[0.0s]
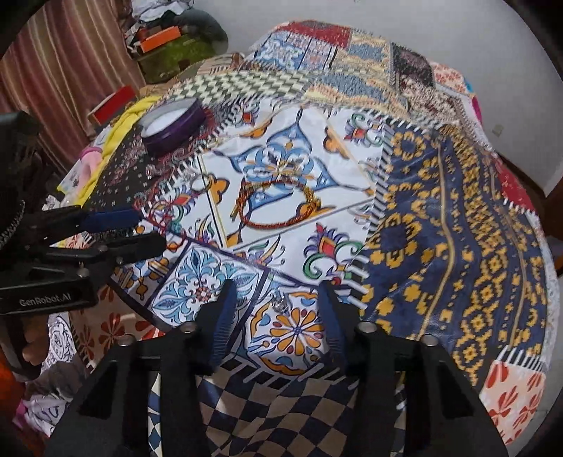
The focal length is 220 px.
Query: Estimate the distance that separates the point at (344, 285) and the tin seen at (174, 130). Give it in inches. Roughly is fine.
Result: 10 in
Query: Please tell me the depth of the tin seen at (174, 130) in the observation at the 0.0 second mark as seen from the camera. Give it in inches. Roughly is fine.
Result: 9 in
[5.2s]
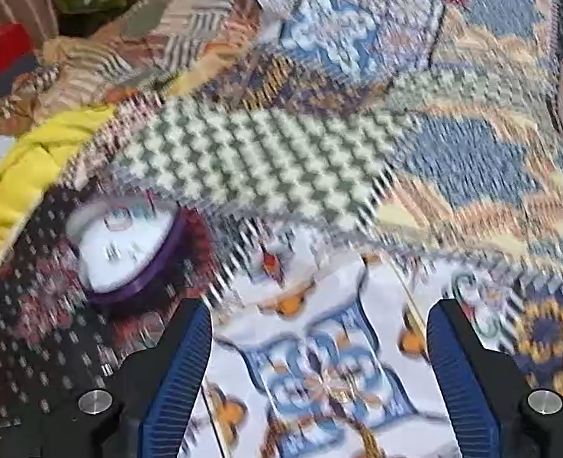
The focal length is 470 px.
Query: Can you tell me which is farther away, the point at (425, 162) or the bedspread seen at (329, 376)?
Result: The point at (425, 162)
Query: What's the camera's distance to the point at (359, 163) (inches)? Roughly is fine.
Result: 15 in
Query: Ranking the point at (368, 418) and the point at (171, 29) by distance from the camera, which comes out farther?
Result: The point at (171, 29)
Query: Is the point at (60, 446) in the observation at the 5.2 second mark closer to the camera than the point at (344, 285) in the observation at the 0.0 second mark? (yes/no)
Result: Yes
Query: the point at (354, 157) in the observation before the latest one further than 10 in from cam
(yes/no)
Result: No
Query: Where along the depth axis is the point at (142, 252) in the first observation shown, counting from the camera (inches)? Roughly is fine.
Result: 5 in
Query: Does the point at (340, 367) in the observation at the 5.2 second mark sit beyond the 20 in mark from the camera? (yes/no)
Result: No
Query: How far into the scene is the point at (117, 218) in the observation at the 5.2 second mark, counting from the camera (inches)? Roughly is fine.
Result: 15 in
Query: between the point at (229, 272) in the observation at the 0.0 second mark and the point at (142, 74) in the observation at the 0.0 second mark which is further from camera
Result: The point at (142, 74) in the observation at the 0.0 second mark
